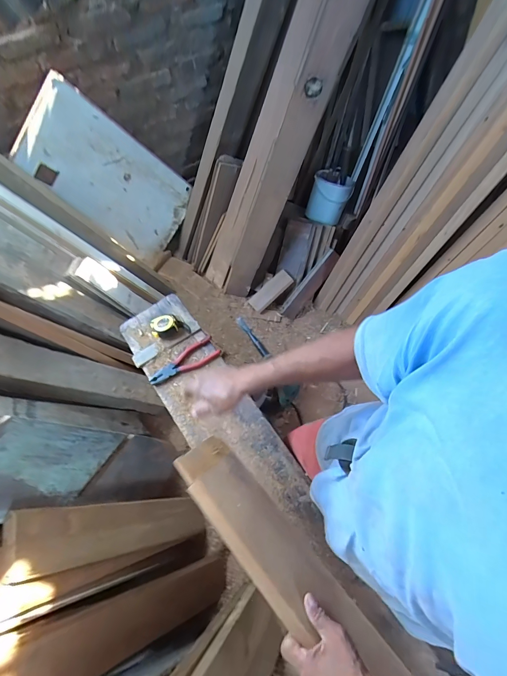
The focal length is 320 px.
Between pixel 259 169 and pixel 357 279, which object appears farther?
pixel 357 279

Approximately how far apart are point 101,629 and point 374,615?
1.895 feet

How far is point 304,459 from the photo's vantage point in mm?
696

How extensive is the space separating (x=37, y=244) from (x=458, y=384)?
3.863ft

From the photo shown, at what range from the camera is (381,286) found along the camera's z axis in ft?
4.412

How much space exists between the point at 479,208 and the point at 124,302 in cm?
127.5

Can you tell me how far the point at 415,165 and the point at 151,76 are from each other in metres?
0.938

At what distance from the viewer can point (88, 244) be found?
1.145 metres

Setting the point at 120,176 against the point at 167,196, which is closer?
the point at 120,176

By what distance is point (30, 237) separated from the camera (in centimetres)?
98.7

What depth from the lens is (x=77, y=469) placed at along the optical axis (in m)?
0.769

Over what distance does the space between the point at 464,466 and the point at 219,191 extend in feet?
4.183

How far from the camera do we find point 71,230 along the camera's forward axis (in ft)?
3.583

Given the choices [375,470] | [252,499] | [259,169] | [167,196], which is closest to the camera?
[375,470]

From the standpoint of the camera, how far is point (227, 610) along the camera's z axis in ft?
2.910

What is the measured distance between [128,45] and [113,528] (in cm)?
134.5

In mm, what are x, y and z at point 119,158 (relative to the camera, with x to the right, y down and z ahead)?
(-478, -641, 1140)

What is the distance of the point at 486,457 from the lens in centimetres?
20.9

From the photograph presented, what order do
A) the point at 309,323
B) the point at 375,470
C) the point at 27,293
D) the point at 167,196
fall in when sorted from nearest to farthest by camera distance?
the point at 375,470
the point at 27,293
the point at 167,196
the point at 309,323

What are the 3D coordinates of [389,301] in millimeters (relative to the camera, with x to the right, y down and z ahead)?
(590, -159, 1389)

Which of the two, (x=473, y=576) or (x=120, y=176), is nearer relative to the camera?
(x=473, y=576)

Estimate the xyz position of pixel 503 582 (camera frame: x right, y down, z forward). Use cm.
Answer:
(15.9, 15.6, 20.3)

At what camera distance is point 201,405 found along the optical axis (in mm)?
573
